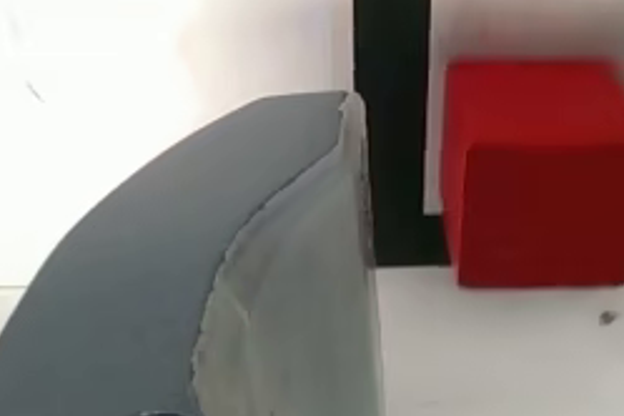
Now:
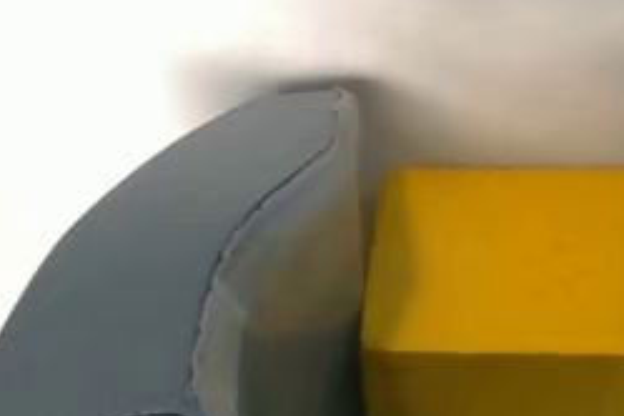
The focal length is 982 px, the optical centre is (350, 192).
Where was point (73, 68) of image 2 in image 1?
out of view
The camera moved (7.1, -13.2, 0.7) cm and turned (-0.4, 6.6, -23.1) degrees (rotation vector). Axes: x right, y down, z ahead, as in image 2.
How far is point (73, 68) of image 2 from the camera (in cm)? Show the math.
Same point in image 1: out of view, so can't triangulate
Estimated depth ≈ 14.3 cm
